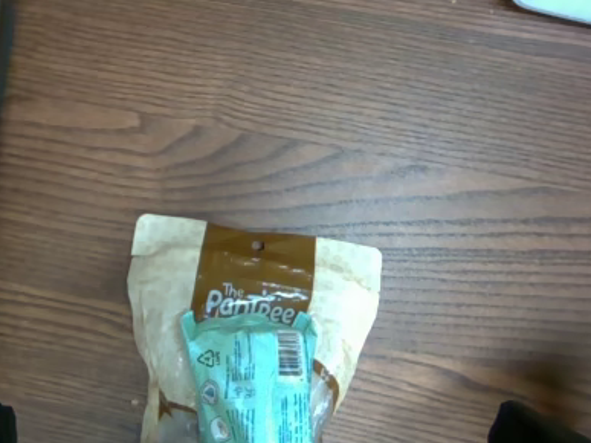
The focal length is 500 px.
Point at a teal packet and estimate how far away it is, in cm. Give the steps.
Location: (260, 416)
Edges: (197, 418), (311, 415)
Apparent span = sqrt((311 - 197)^2 + (418 - 415)^2) = 114 px
Physical span: about 6.2 cm
Distance from the camera = focal length * physical span / apparent span = 500 * 6.2 / 114 = 27.2 cm
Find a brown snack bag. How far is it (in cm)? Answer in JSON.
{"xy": [260, 278], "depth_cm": 29.2}
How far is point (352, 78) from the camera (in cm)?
31.7
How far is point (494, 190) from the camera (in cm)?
31.3
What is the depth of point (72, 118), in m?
0.32
